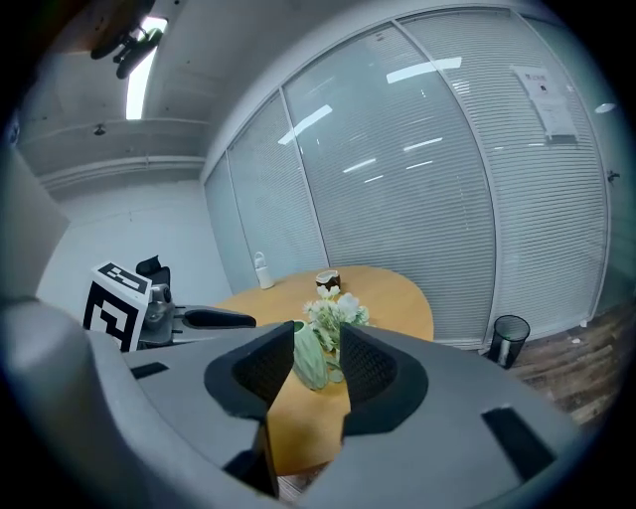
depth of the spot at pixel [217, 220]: 82 inches.
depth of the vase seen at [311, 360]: 8 inches.
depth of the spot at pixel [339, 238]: 41 inches.
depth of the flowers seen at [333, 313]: 11 inches.
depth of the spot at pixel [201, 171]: 85 inches.
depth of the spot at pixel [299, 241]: 48 inches.
